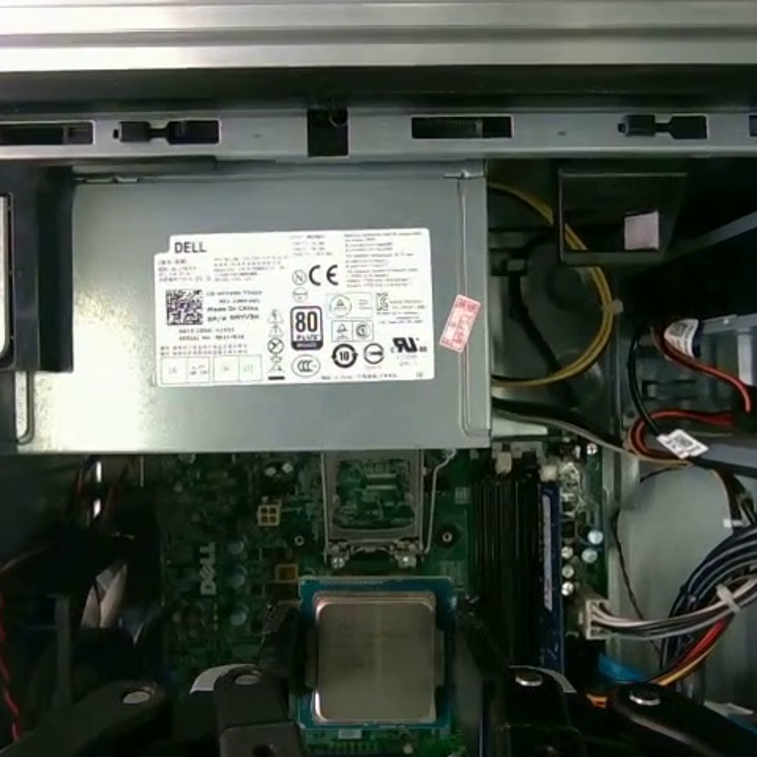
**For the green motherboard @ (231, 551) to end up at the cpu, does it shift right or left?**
right

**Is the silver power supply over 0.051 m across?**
yes

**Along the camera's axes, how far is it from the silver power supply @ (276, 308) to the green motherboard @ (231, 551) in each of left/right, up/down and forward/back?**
left: 0.036 m, down: 0.103 m, forward: 0.133 m

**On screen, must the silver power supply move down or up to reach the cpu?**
down

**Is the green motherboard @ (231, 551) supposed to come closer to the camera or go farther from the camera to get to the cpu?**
closer

